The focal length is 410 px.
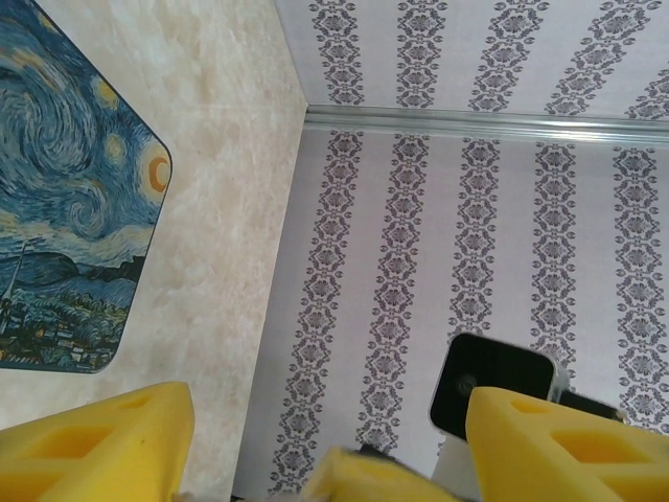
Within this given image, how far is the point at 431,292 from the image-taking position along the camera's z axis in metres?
0.73

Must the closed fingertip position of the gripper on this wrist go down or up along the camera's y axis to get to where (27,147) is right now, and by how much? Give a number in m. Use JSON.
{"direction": "up", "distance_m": 0.074}

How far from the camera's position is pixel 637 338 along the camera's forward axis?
663 millimetres

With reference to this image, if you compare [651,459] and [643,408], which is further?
[643,408]

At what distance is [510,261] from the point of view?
0.73 metres

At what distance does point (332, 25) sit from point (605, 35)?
0.40 metres

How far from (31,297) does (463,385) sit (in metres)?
0.17

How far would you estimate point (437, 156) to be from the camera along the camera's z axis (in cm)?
80.7

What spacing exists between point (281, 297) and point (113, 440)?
71.1 centimetres

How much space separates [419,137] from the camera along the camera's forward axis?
32.47 inches

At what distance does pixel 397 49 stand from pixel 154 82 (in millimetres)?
468

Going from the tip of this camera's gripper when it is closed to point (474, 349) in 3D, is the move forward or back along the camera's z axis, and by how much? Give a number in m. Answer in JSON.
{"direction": "forward", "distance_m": 0.070}

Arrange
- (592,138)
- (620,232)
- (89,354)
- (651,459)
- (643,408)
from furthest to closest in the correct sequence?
(592,138)
(620,232)
(643,408)
(89,354)
(651,459)

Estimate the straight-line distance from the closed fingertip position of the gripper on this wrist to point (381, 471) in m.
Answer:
0.04

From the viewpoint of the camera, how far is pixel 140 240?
223 millimetres

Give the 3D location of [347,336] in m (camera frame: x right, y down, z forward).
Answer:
(0.036, 0.146, 0.735)

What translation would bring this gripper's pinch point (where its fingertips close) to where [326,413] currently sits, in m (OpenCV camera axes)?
(-0.002, 0.238, 0.609)

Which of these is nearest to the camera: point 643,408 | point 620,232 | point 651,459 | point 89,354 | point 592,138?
point 651,459

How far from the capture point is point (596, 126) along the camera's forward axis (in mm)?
750

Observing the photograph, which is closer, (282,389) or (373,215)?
(282,389)

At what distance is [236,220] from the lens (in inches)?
20.83

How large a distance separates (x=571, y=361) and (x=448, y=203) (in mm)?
338

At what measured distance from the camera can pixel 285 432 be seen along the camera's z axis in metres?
0.70

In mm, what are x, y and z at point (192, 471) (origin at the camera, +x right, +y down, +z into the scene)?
(-159, 256, 481)

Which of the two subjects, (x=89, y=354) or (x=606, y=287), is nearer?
(x=89, y=354)

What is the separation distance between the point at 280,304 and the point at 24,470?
714 mm

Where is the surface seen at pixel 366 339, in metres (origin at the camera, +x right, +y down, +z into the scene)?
(0.069, 0.150, 0.729)
